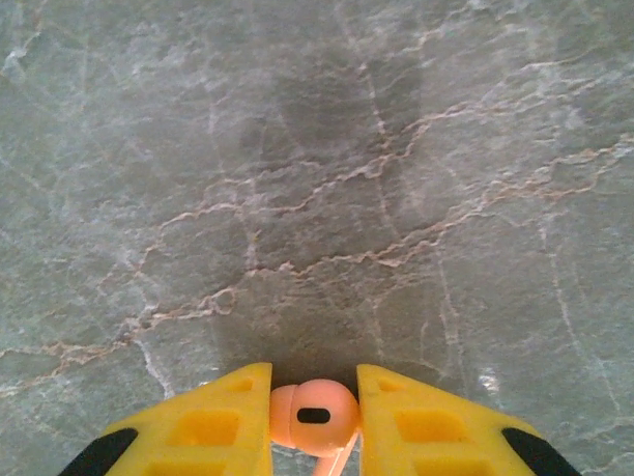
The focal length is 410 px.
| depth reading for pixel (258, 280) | 8.9 centimetres |
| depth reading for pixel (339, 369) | 9.4 centimetres |
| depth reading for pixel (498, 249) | 8.4 centimetres |
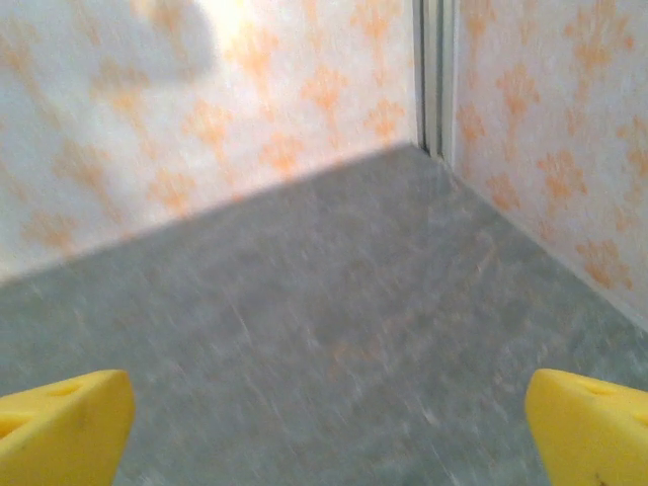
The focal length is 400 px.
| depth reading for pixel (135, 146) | 43.6 centimetres |
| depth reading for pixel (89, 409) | 7.8 centimetres |
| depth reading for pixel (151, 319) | 37.1 centimetres |
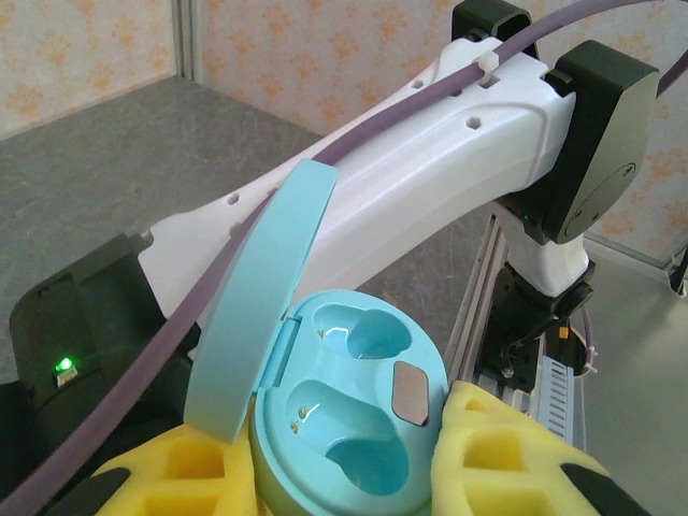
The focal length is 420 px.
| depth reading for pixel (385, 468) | 8.0 centimetres |
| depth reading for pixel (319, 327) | 10.1 centimetres |
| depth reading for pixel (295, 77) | 83.5 centimetres |
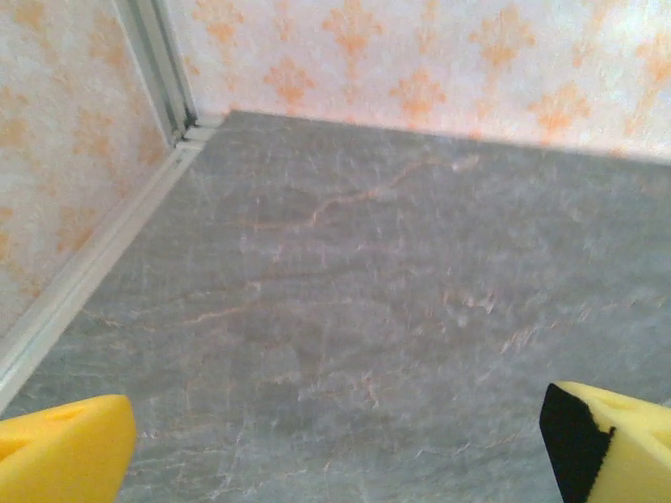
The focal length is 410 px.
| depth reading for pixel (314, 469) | 23.5 centimetres |
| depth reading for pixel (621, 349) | 28.0 centimetres |
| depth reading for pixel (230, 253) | 34.4 centimetres |
